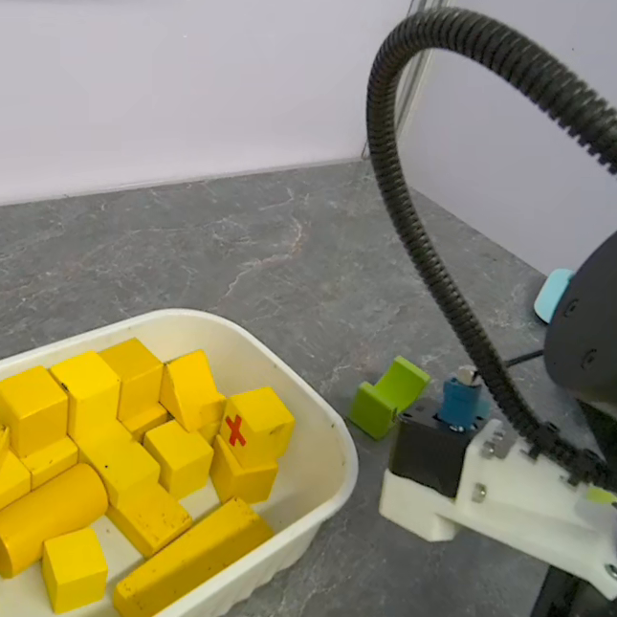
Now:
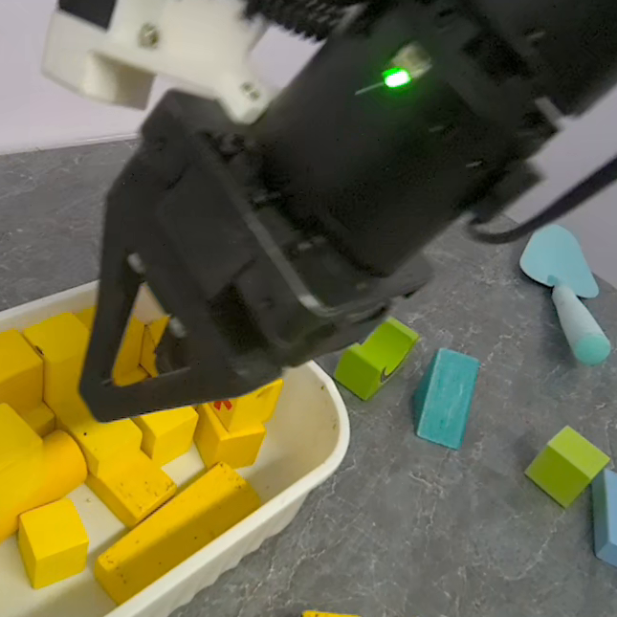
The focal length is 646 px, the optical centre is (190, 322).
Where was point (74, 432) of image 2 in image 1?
[96, 465]
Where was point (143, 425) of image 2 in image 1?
[161, 459]
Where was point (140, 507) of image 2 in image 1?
[157, 538]
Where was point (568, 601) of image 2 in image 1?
out of view
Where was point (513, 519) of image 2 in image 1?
[523, 559]
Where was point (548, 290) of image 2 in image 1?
hidden
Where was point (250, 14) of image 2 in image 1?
moved
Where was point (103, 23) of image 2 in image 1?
moved
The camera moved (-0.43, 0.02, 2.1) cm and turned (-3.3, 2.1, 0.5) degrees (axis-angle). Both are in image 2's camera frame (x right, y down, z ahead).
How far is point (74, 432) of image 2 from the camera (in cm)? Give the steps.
In image 1: (96, 465)
Lens distortion: small, but non-square pixels can throw off triangulation
Depth by eye: about 33.4 cm
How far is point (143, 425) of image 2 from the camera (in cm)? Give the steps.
In image 1: (161, 459)
Lens distortion: small, but non-square pixels can throw off triangulation
Depth by eye: about 34.8 cm
